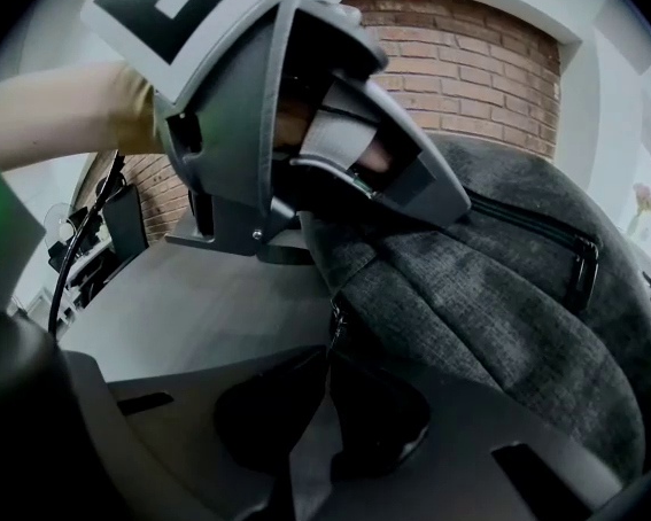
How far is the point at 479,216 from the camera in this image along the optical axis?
8.8cm

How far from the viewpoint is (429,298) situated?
0.235ft

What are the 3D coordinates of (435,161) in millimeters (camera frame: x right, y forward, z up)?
(51, 66, 47)

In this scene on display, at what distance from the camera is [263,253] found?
0.792 feet

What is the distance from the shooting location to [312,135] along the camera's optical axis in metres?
0.066

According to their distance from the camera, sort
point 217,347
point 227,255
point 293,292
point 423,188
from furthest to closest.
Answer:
point 227,255
point 293,292
point 217,347
point 423,188

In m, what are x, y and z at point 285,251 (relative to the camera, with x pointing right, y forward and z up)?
(-0.055, 0.235, 0.012)

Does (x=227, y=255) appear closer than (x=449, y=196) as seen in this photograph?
No

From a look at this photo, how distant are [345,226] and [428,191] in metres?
0.059

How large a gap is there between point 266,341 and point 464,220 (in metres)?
0.192

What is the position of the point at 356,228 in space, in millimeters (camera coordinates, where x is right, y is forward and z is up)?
(21, 117, 22)

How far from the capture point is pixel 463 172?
0.103 m

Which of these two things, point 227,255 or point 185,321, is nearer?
point 185,321

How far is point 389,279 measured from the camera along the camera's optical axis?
8.9 cm

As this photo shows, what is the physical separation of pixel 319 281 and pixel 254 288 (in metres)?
0.081

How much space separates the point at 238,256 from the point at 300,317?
170 mm

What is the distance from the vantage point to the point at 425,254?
8.6 cm

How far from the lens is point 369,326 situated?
0.083 metres

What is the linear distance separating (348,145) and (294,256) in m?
0.181

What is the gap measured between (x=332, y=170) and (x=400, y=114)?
0.038 metres

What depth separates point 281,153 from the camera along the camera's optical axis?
7.5 cm

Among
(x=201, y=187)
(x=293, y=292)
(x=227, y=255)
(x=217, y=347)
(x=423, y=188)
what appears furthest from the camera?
(x=227, y=255)

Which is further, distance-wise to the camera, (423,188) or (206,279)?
(206,279)
